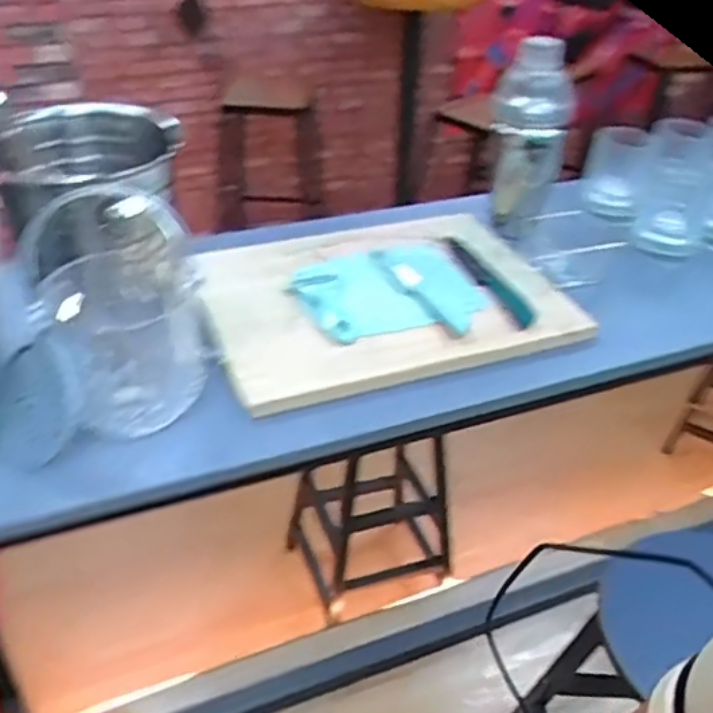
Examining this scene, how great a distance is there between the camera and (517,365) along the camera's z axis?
0.731 meters

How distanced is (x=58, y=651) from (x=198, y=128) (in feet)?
5.281

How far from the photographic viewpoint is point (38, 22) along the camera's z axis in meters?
2.233

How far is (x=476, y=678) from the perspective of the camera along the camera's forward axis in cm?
143.5

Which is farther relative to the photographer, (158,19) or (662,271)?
(158,19)

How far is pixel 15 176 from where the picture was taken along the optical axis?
63.5 cm

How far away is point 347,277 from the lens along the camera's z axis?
2.650ft

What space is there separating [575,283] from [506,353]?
0.591ft

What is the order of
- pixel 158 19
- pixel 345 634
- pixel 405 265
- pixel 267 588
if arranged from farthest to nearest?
pixel 158 19, pixel 267 588, pixel 345 634, pixel 405 265

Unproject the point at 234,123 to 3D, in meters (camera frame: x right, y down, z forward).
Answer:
(-0.433, -0.831, 2.713)

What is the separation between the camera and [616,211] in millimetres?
1018

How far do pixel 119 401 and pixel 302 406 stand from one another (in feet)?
0.504

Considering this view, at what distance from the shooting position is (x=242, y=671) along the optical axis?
148.3cm

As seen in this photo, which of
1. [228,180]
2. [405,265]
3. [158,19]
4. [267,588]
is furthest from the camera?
[228,180]

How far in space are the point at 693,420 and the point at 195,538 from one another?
1.454 meters

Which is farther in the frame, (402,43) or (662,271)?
(402,43)

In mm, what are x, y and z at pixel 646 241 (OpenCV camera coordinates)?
(355, -141, 932)

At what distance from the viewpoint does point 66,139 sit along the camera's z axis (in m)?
0.724

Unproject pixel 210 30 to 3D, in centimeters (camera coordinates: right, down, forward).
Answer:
(-49.6, -110.7, 258.7)

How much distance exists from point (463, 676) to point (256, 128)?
193.5 cm

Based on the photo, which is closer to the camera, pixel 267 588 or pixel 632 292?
pixel 632 292

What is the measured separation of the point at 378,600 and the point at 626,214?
957 mm

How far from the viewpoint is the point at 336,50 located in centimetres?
260.9
